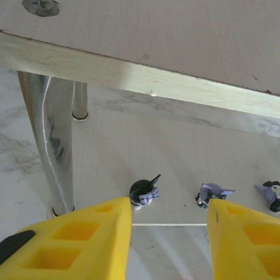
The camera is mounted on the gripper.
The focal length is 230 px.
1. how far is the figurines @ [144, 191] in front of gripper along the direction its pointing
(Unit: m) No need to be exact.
about 0.16 m
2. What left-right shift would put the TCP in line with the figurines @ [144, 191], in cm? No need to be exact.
left by 4 cm
